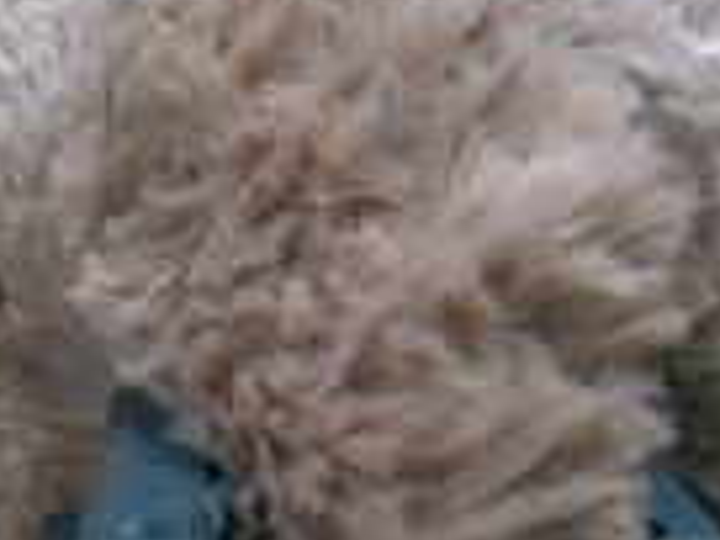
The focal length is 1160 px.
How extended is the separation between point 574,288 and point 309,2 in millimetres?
31

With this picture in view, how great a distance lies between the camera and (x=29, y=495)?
0.313ft

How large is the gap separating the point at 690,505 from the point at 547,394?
0.012 meters

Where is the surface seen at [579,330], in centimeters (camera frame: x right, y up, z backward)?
(1.5, -0.4, -8.4)

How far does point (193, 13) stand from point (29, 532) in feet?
0.147

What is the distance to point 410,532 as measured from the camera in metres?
0.076

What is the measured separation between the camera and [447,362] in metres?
0.080

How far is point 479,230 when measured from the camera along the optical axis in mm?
84

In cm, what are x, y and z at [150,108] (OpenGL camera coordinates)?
(-1.6, 1.2, -9.0)

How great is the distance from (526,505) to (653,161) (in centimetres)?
2.9

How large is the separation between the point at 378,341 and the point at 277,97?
2.1 centimetres

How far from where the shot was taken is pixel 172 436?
0.273 ft

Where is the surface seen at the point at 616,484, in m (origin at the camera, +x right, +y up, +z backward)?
(0.017, -0.014, -0.077)

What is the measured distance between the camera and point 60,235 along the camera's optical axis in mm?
92

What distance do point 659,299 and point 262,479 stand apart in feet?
0.104

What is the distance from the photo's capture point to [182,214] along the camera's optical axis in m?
0.087

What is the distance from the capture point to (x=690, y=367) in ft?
0.298

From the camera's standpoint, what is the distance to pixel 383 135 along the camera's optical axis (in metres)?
0.089
